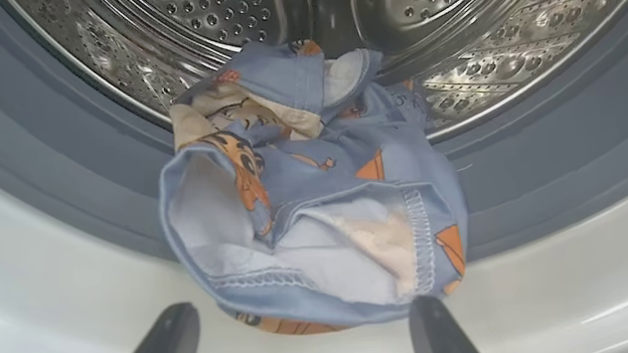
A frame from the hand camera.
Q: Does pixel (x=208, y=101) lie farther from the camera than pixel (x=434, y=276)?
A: Yes
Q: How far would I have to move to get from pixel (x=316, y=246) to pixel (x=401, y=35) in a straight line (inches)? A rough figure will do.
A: 17
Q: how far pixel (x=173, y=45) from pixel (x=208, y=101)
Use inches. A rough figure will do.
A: 10
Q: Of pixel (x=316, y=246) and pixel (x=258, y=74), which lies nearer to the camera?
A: pixel (x=316, y=246)
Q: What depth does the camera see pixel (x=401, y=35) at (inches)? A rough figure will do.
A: 21
